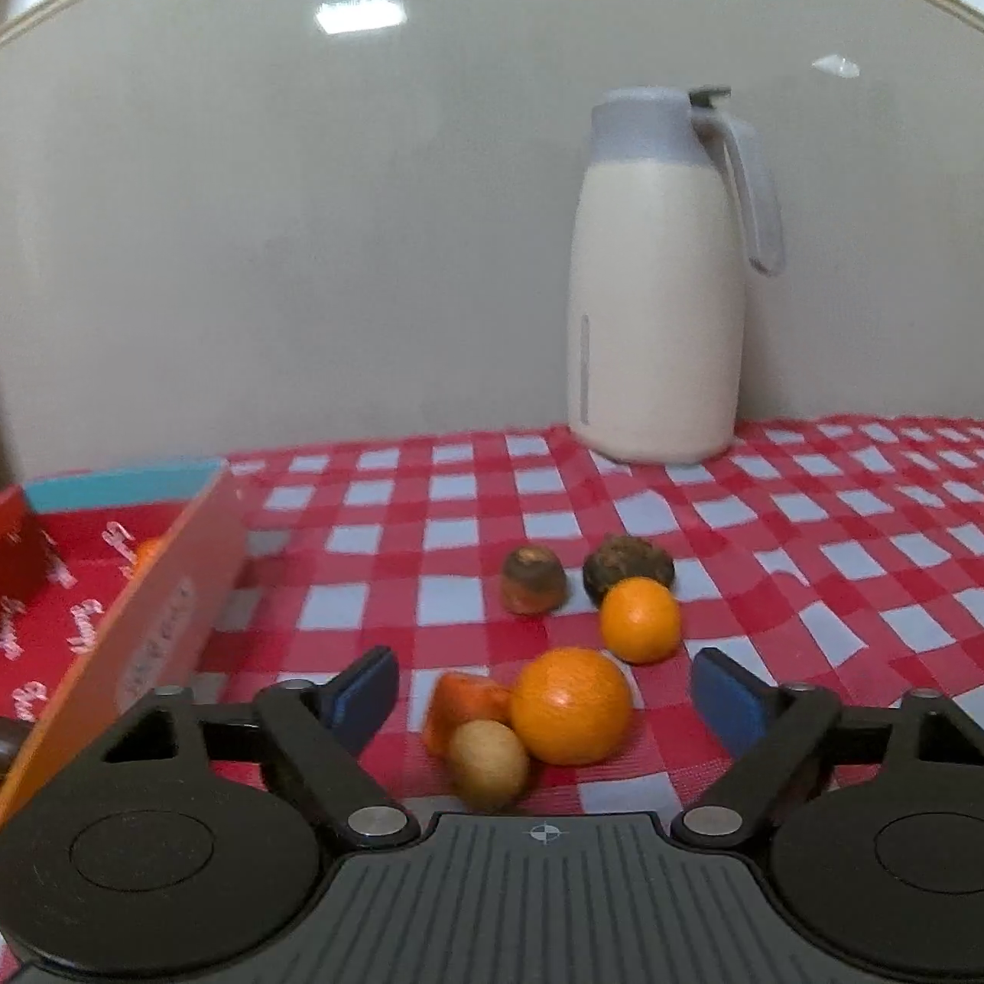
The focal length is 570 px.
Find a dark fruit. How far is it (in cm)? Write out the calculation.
Position in the image: (620, 557)
Endpoints: (582, 576), (668, 554)
Size in pixels = sqrt((668 - 582)^2 + (576 - 554)^2) = 89 px
True size: about 4.0 cm
Distance from the camera = focal length * true size / size in pixels = 570 * 4.0 / 89 = 25.6 cm
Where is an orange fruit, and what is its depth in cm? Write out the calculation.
Position in the image: (569, 699)
Endpoints: (510, 706), (631, 706)
Size in pixels = 631 - 510 = 121 px
True size: about 3.7 cm
Distance from the camera = focal length * true size / size in pixels = 570 * 3.7 / 121 = 17.4 cm
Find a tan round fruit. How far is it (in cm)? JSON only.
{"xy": [488, 761], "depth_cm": 15.3}
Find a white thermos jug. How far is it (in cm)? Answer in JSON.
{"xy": [667, 247], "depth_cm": 32.4}
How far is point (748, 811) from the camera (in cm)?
6.2
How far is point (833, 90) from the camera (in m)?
0.388
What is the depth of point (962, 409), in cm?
56.0
